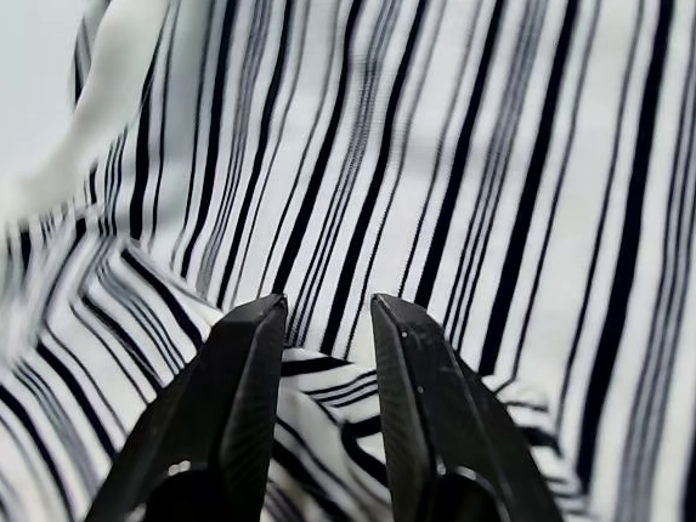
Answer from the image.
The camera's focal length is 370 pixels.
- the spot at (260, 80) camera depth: 14.5 centimetres.
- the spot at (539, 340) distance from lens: 10.0 centimetres.
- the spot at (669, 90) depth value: 10.6 centimetres.
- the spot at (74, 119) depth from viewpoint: 16.0 centimetres.
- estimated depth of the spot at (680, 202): 10.0 centimetres.
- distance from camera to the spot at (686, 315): 9.3 centimetres.
